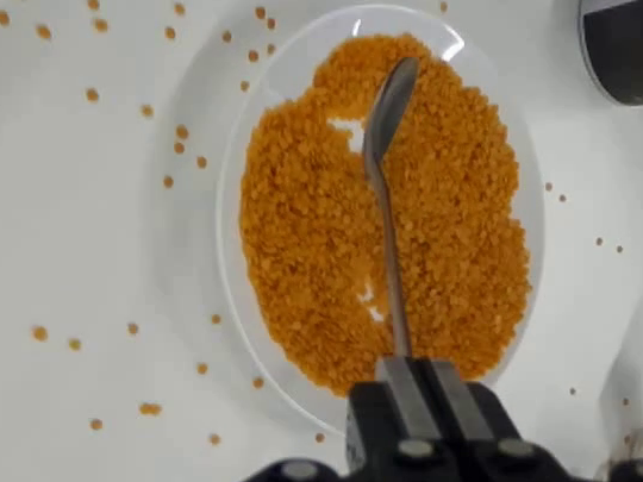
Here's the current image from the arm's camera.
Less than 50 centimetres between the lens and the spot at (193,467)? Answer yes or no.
yes

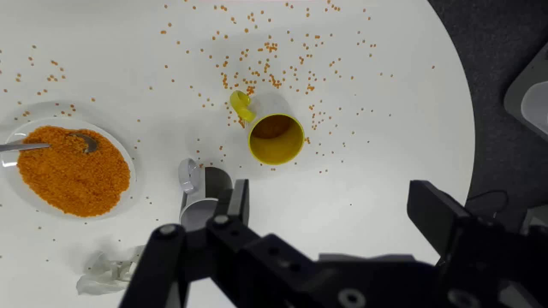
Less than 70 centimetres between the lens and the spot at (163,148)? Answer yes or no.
yes

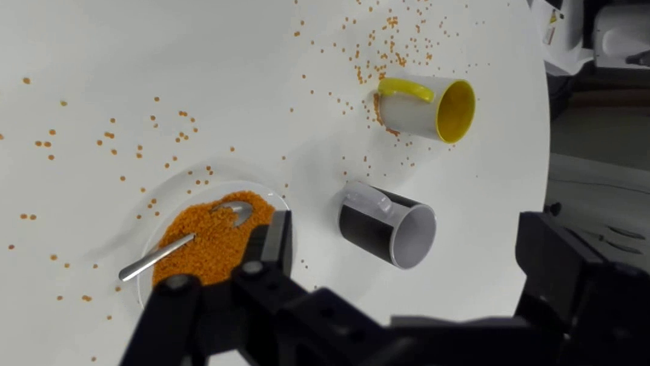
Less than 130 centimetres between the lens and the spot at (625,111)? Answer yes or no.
no

